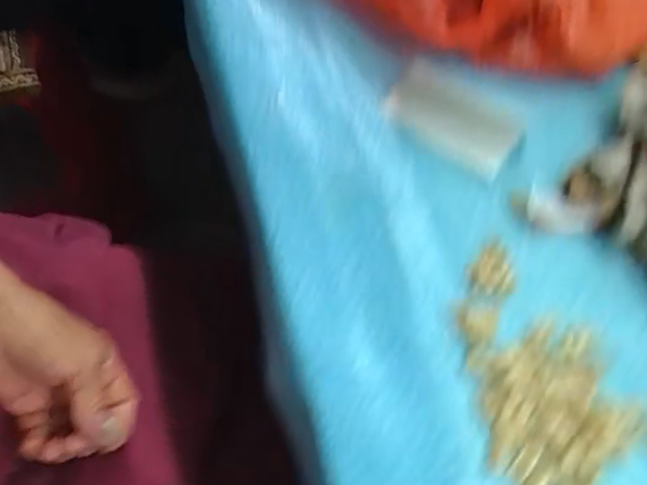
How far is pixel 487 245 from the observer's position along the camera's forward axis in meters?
0.350

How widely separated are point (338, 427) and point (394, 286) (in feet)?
0.269

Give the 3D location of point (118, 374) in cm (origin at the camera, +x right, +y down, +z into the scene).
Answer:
(-13.9, 9.0, 41.4)

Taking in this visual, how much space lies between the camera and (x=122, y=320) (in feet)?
1.565

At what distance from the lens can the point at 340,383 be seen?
1.022 ft

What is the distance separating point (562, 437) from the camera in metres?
0.305

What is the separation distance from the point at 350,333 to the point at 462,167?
0.120m

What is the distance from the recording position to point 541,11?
0.384 metres

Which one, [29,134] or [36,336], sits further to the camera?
[29,134]

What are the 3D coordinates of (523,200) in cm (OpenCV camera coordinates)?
(11.5, -2.4, 36.6)

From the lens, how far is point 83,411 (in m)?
0.370

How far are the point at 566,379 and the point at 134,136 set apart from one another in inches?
31.51

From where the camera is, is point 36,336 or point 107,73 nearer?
point 36,336

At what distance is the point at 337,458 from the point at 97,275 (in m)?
0.274

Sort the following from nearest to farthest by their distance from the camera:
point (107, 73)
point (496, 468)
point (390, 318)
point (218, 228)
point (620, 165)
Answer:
1. point (496, 468)
2. point (390, 318)
3. point (620, 165)
4. point (107, 73)
5. point (218, 228)

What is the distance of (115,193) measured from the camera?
102.5 cm

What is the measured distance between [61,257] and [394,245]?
11.25 inches

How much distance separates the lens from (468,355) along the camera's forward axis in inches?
12.73

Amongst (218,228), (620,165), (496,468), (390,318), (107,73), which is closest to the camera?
(496,468)

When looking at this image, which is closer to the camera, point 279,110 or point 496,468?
point 496,468

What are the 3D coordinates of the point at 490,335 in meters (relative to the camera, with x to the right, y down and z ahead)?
(0.086, 0.048, 0.328)

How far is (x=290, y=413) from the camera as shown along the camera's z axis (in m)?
0.312

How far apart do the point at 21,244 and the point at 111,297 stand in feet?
0.289
